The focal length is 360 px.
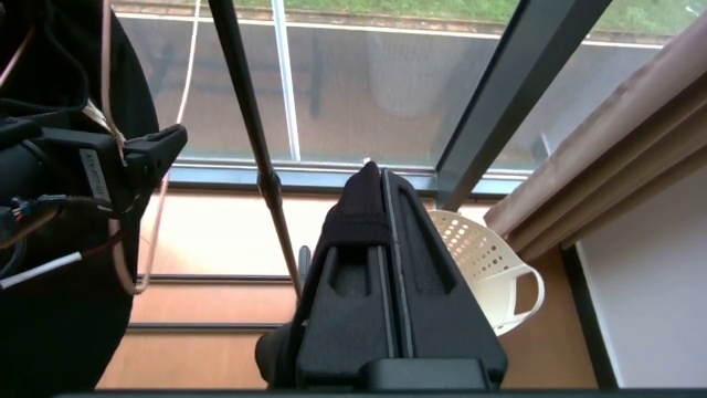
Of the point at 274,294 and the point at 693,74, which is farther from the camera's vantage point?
the point at 274,294

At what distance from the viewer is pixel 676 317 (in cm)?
92.0

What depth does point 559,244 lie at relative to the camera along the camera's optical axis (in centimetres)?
140.6

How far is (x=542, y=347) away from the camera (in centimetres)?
122.8

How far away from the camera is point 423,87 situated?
1.053 m

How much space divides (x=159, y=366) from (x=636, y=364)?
1.441 m

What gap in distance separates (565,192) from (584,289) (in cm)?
52.1

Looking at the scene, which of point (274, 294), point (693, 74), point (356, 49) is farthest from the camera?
point (274, 294)

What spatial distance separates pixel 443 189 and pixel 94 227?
1125mm

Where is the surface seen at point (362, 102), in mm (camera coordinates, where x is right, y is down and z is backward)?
(39, -311, -1117)

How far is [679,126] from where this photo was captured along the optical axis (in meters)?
0.682

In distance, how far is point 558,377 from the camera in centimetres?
118.2

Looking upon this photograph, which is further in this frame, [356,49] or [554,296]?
[554,296]

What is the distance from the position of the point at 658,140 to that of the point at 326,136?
3.016ft

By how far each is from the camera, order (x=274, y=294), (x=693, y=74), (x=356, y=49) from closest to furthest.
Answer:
(x=693, y=74) → (x=356, y=49) → (x=274, y=294)

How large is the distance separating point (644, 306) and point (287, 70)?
4.035 ft

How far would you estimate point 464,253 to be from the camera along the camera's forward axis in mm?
1186

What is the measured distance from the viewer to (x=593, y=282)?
122.3 centimetres

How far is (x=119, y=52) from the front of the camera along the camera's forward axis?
49.2 cm

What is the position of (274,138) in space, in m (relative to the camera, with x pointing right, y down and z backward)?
(-0.278, -0.229, -1.302)

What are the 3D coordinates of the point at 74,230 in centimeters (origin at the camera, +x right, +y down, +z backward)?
(-34.2, 3.6, -43.7)

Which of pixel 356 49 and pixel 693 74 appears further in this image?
pixel 356 49

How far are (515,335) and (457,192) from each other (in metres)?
0.537
